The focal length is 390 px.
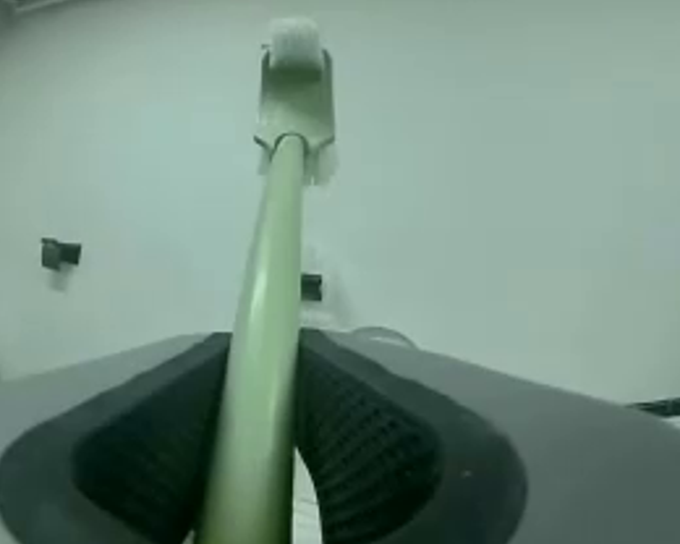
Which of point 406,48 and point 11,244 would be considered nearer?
point 406,48

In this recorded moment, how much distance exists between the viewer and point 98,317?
1.734 m

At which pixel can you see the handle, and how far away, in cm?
[257, 364], 11.0 cm

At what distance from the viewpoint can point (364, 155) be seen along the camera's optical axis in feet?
4.878

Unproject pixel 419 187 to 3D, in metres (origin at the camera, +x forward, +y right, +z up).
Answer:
(1.460, 0.302, 0.304)

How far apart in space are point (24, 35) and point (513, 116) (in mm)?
3029

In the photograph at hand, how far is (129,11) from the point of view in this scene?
1.648 metres

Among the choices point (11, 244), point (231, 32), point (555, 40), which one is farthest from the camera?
point (11, 244)

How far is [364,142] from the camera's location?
148.3 cm

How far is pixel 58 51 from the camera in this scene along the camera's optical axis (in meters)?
1.763

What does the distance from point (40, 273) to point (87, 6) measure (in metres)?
1.647

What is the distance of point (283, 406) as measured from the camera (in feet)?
0.362

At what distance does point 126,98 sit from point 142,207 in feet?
1.965

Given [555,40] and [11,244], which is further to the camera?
[11,244]

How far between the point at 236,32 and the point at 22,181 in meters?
1.557

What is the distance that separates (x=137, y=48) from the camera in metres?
1.643

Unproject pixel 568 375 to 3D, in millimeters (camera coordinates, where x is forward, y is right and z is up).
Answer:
(1424, 816, -405)

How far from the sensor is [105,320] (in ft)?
5.668
